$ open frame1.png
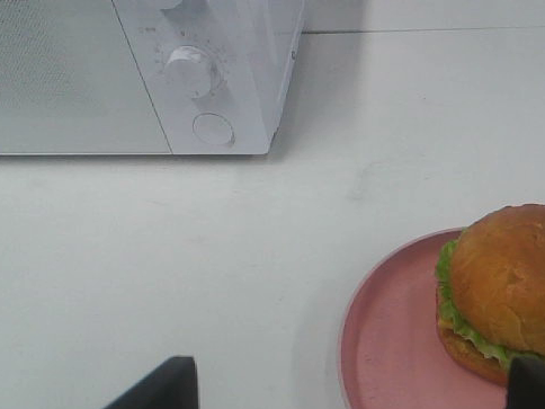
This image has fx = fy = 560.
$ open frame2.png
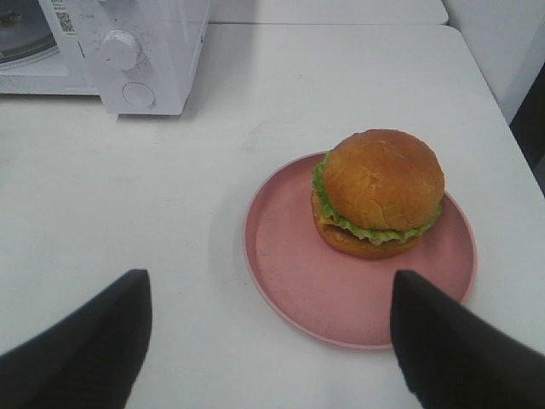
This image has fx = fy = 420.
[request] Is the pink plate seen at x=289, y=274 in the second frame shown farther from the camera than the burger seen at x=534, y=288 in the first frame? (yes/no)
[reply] yes
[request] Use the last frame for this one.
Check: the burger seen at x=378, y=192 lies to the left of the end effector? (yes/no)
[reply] no
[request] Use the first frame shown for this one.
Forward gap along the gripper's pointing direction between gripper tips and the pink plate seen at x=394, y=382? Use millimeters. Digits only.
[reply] 219
